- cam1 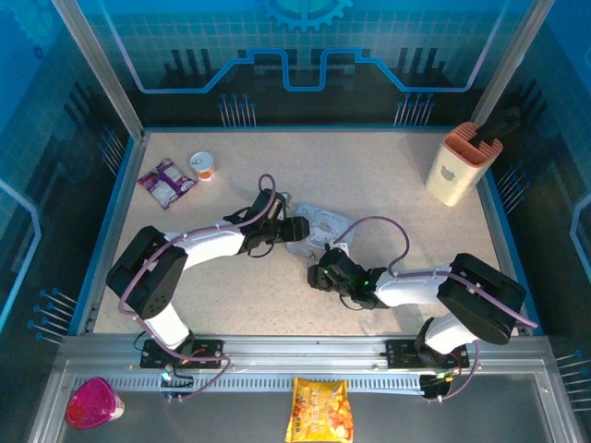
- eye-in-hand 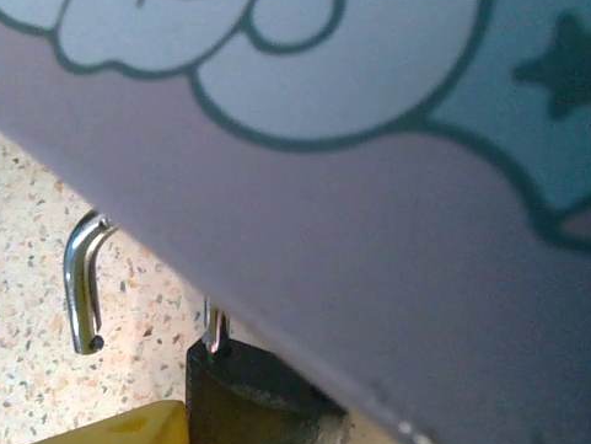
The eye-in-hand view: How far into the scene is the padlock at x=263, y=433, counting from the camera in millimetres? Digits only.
82
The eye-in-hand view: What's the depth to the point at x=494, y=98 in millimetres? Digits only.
39
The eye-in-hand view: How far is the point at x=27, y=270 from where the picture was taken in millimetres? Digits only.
146
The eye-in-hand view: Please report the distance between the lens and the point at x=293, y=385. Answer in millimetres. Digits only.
84
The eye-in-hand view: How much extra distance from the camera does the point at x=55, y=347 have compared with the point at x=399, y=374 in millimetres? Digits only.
98
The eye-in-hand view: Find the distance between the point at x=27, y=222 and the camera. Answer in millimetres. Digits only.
150
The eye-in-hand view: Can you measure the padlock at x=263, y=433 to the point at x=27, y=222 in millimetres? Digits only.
109
